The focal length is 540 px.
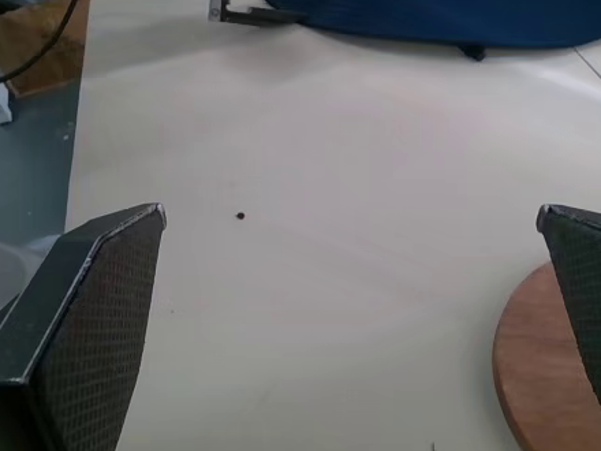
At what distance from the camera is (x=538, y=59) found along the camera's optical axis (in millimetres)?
420

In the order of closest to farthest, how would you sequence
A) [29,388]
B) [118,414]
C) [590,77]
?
1. [29,388]
2. [118,414]
3. [590,77]

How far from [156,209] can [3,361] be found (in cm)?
4.4

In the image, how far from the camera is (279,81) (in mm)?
426

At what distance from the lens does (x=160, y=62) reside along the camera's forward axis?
0.45m

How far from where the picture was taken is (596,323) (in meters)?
0.09

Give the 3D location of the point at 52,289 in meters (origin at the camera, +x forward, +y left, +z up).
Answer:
(0.066, 0.031, -0.008)

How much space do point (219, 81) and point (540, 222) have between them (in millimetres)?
365

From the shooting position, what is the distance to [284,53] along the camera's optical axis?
17.59 inches

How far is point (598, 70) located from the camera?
408 millimetres

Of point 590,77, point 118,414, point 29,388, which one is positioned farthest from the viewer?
point 590,77

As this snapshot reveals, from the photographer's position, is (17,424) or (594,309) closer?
(17,424)

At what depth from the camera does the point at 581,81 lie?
401mm

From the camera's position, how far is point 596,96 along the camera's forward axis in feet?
1.28

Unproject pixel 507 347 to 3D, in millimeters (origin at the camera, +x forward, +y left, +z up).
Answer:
(263, -97, -57)

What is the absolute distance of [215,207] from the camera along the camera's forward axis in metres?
0.35

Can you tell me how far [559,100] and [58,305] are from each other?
0.40 m

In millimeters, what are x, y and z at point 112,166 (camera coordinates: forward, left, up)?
(384, 137, 43)

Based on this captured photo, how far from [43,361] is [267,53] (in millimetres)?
422

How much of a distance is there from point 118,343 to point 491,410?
21.9 centimetres

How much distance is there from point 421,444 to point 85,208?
0.850 ft

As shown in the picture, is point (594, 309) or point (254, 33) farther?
point (254, 33)
